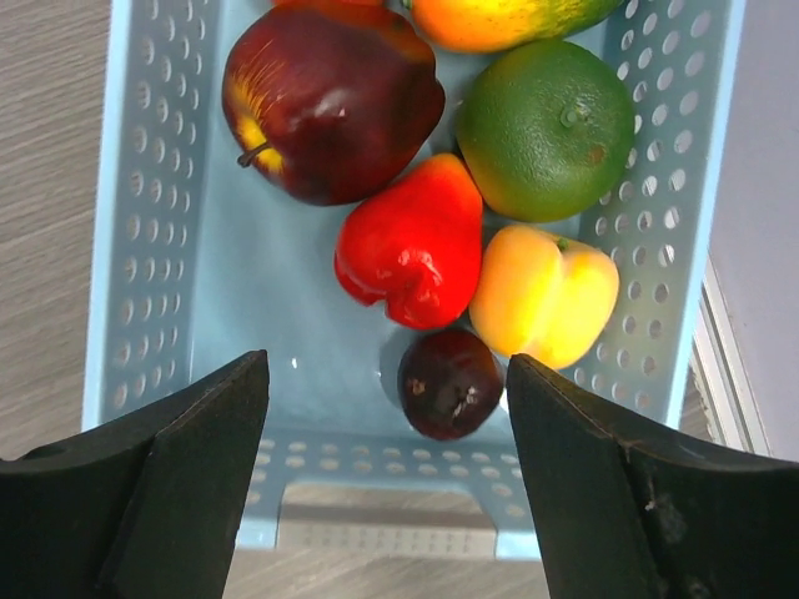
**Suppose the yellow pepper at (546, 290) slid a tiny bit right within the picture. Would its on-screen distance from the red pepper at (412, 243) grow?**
Yes.

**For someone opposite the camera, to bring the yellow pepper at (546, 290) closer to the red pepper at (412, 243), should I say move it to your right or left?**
Right.

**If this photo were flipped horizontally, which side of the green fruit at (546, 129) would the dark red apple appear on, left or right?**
Right.

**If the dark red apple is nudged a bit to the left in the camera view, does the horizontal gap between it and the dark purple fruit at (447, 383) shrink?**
No.

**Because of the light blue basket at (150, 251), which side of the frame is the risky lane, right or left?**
Left.

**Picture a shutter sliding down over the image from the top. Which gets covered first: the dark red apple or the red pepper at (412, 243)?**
The dark red apple.

